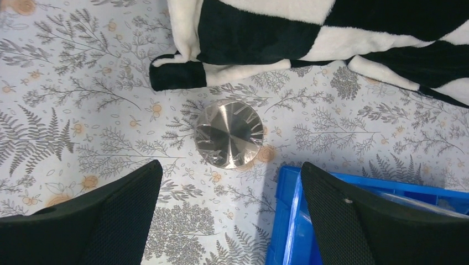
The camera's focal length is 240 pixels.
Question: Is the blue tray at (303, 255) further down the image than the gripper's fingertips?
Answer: Yes.

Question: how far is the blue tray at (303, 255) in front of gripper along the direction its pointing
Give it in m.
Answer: 0.020m ahead.

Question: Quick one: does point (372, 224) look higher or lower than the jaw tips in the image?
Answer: In the image, point (372, 224) appears lower than the jaw tips.

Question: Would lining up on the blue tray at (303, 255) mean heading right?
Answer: Yes.

